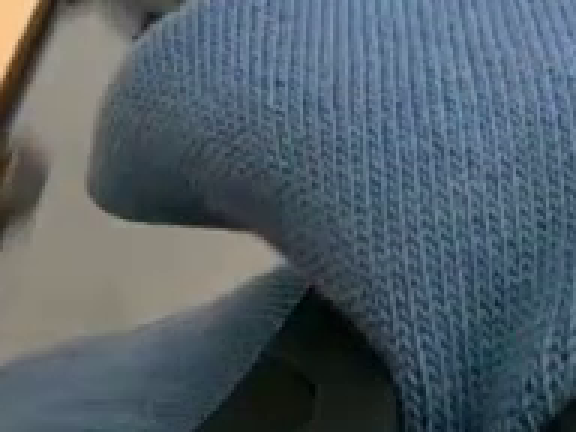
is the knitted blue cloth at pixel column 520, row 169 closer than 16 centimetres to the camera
Yes.
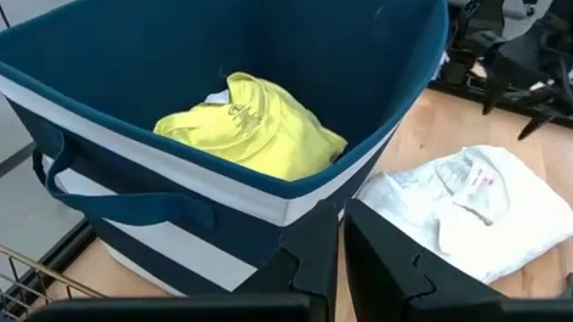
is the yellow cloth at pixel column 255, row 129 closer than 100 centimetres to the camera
Yes.
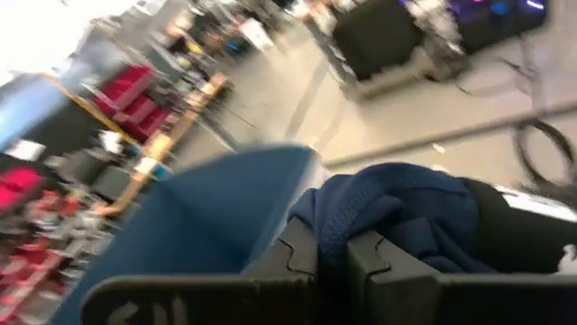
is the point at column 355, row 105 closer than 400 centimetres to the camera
Yes.
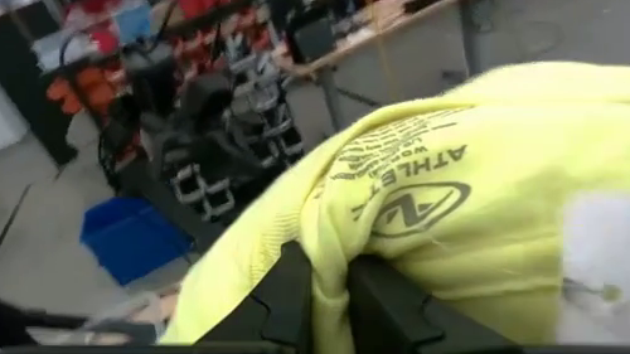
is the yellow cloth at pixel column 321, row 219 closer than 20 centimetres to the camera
Yes.
